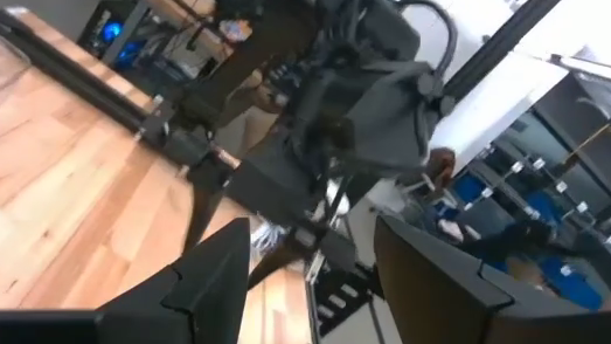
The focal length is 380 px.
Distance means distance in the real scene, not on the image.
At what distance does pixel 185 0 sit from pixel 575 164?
12.902ft

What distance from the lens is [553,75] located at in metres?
3.549

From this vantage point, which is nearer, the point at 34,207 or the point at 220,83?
the point at 34,207

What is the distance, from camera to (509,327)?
0.181 ft

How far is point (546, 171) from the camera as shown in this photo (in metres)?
3.900

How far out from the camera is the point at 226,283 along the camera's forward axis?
7.5 cm

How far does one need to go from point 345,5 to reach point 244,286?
274 mm

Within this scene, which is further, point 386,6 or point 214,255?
point 386,6

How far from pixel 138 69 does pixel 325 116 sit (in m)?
2.560

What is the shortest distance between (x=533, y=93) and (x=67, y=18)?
4026 mm

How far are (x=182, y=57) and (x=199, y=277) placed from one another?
10.367 feet

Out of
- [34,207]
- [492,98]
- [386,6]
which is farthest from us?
[492,98]

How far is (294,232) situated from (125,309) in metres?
0.265

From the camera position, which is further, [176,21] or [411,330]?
[176,21]

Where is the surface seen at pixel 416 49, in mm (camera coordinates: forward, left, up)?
(323, -93, 103)

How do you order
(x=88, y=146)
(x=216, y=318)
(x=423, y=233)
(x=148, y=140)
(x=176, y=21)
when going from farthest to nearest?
1. (x=176, y=21)
2. (x=148, y=140)
3. (x=88, y=146)
4. (x=423, y=233)
5. (x=216, y=318)

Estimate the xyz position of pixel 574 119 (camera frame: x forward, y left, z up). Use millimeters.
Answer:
(3827, -2624, 510)

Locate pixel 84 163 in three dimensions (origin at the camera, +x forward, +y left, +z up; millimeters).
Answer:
(554, 337, 13)

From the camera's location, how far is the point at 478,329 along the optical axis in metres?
0.062

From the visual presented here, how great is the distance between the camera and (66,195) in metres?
0.482

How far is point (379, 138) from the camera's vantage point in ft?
0.834

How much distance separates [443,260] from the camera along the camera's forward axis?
0.078 meters

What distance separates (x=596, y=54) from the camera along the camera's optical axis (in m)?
3.010
